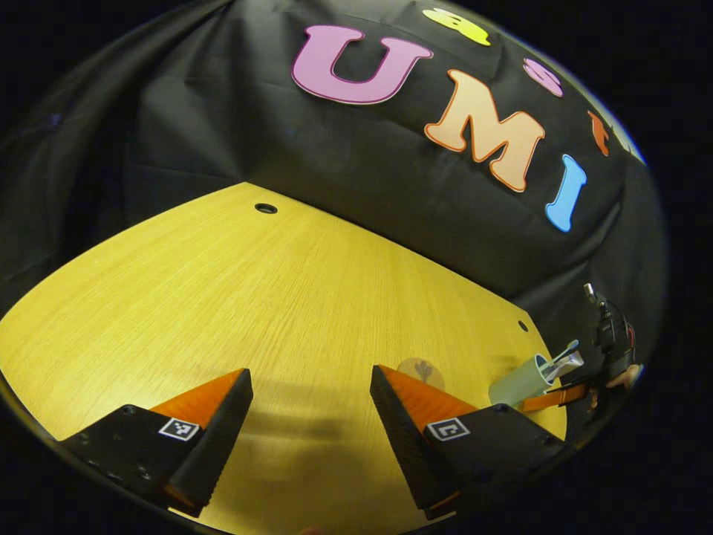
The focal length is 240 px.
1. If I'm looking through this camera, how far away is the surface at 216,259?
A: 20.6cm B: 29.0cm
B
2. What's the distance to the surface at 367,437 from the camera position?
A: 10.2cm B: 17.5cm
B
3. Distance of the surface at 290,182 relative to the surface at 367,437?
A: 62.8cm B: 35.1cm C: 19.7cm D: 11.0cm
A
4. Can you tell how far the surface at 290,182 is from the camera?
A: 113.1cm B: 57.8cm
B
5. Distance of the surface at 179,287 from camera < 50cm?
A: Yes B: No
A
